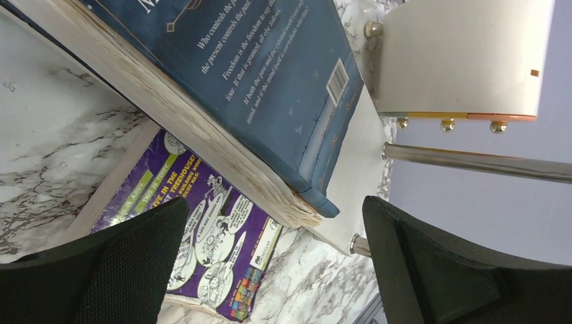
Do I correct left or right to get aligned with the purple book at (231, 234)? left
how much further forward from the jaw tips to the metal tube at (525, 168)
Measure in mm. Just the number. 149
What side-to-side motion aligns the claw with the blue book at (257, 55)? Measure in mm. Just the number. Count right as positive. -8
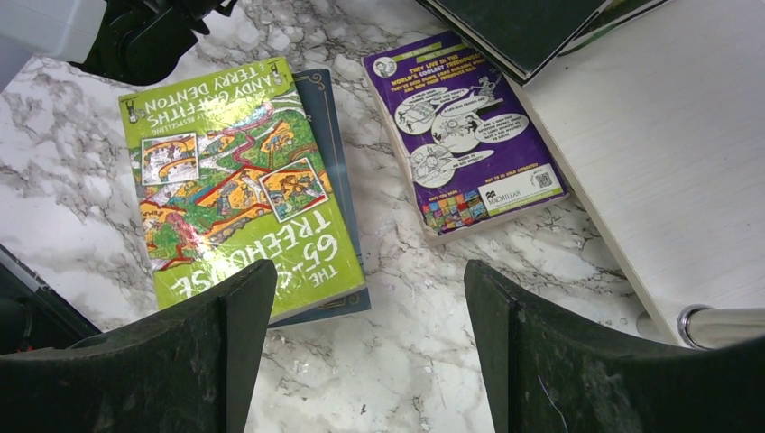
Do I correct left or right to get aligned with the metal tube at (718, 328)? right
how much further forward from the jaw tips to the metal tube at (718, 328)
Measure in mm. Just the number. 13
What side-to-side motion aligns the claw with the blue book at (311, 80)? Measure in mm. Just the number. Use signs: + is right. -54
